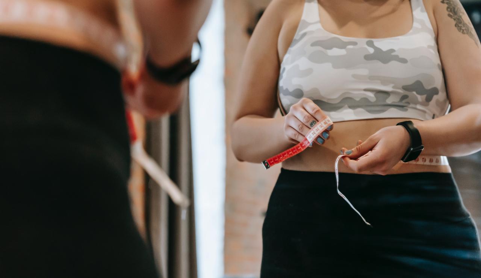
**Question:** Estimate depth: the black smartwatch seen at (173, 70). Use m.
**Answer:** Approximately 0.852 m.

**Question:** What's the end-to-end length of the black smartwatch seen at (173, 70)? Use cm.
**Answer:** I make the black smartwatch seen at (173, 70) about 6.3 cm.

